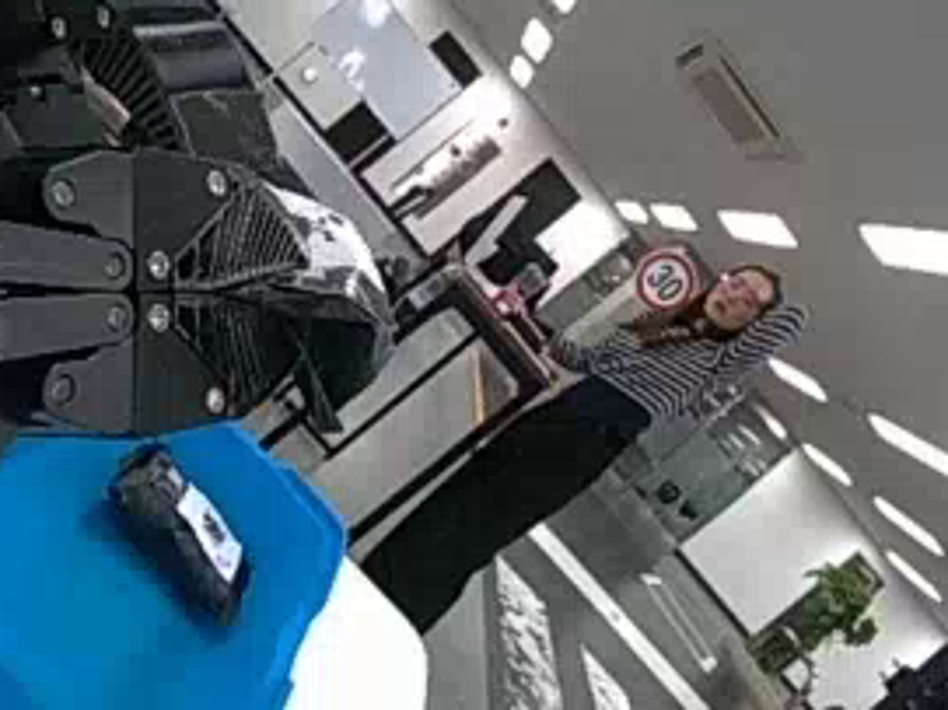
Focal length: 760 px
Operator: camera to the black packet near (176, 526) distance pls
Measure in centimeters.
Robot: 50.4 cm, roughly.
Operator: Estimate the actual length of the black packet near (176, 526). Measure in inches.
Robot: It's 4.9 in long.
